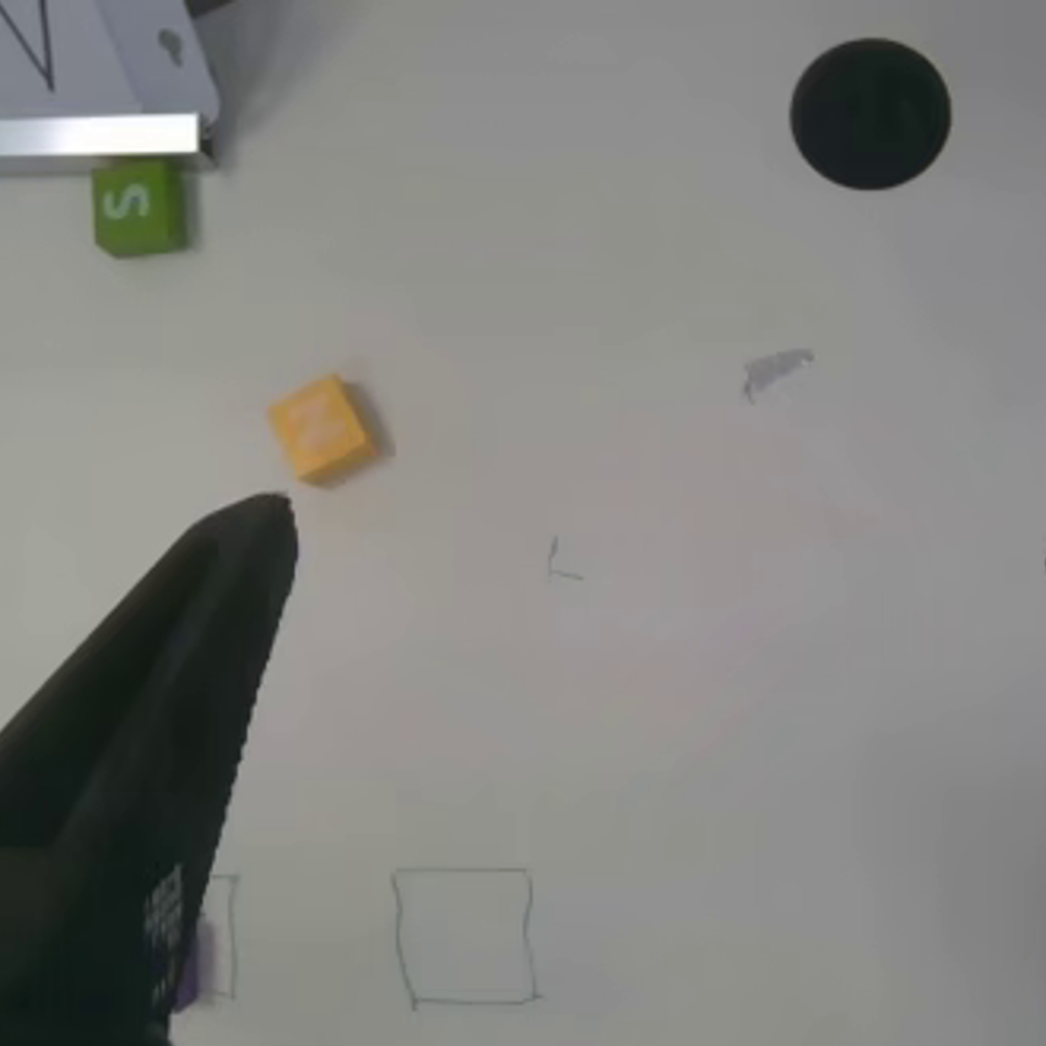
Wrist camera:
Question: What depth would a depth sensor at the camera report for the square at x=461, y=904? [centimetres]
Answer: approximately 37.0 cm

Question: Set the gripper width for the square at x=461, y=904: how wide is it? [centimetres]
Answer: approximately 4.7 cm

